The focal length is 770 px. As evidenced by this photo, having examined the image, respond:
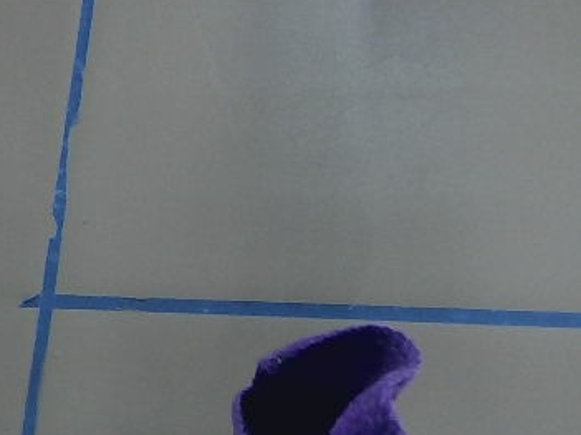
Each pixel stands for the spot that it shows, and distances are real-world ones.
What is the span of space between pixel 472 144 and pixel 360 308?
13.6cm

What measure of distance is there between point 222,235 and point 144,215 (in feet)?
0.189

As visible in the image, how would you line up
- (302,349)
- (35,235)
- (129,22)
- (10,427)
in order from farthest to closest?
(129,22)
(35,235)
(10,427)
(302,349)

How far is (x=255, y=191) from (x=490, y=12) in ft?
0.686

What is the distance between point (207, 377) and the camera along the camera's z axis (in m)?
0.499

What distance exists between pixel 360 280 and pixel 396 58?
16.2 centimetres

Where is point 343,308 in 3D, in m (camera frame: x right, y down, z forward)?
(0.035, 0.060, 0.505)

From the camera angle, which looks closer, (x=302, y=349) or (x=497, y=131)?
(x=302, y=349)

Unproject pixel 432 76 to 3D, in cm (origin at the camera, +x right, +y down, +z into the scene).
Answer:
(9.9, -9.8, 54.3)

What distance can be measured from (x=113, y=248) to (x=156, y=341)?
0.239 ft

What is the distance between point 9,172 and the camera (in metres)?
0.551

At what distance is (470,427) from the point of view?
1.569ft

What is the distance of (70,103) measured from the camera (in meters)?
0.562

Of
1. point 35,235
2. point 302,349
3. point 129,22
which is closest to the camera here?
point 302,349

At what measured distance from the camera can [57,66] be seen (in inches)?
22.47

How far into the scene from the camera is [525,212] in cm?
51.2

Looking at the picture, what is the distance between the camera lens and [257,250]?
20.47 inches

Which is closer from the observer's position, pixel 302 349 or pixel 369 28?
pixel 302 349

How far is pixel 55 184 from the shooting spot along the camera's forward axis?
21.47 inches

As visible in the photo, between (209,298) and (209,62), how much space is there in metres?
0.175

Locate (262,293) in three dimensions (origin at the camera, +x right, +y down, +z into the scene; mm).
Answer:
(-19, 51, 512)

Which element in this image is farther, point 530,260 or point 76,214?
point 76,214

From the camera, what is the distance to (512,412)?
47.9 centimetres
